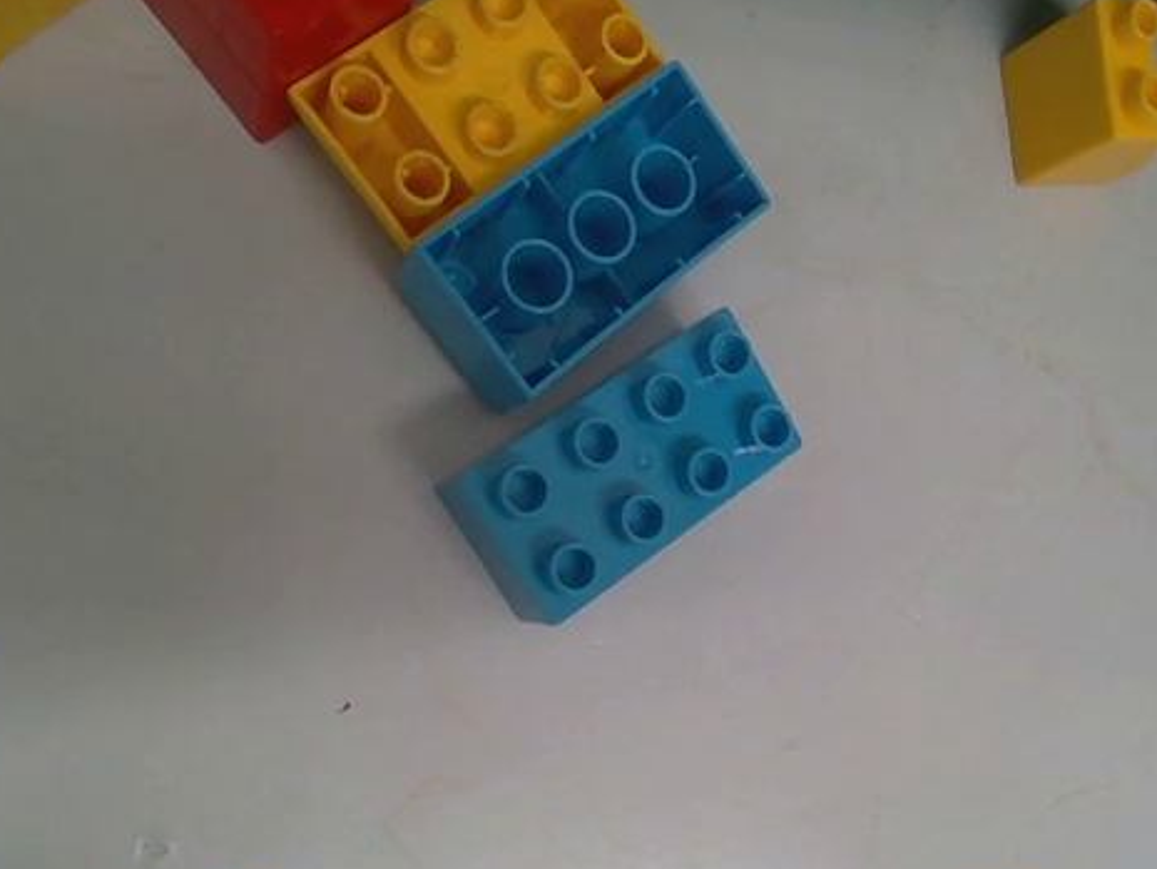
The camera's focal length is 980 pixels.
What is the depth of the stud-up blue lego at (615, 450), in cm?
18.0
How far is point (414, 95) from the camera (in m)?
0.165
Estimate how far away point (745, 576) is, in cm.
21.1
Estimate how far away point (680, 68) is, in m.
0.177
